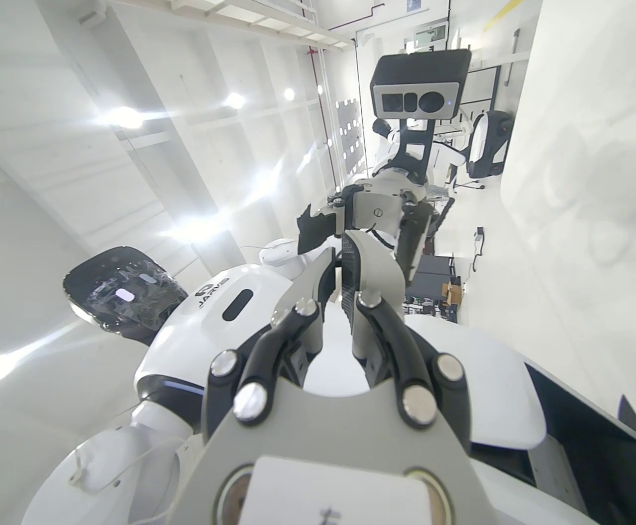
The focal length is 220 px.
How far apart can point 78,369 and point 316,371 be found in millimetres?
4346

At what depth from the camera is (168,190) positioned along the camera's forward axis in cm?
391.5

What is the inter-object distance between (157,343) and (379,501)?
0.46 meters

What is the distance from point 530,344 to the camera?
178.4 centimetres

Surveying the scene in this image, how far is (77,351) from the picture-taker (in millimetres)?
2808

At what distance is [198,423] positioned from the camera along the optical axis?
1.141ft

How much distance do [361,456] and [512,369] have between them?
1.206ft

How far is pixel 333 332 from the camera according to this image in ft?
1.22

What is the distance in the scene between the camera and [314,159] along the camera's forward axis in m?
6.67

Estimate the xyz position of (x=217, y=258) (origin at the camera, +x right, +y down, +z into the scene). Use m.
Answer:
(-2.554, 0.278, 4.706)

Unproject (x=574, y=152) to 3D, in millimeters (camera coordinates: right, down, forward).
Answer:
(294, -115, 275)

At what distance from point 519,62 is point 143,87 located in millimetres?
5081

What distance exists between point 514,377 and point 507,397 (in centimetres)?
3.2

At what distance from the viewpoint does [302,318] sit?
8.3 centimetres

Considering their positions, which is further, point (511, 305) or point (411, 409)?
point (511, 305)

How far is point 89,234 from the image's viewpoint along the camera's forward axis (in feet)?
10.34

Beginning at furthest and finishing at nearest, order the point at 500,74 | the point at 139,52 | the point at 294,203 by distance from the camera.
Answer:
the point at 294,203 > the point at 139,52 > the point at 500,74

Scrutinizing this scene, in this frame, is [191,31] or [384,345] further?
[191,31]

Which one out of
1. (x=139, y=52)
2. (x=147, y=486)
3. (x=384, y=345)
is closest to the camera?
(x=384, y=345)

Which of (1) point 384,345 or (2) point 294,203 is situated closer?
(1) point 384,345

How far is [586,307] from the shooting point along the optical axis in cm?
24.1

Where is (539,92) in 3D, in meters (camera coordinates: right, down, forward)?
(0.336, -0.254, 0.367)

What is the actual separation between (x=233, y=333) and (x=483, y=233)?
3631mm
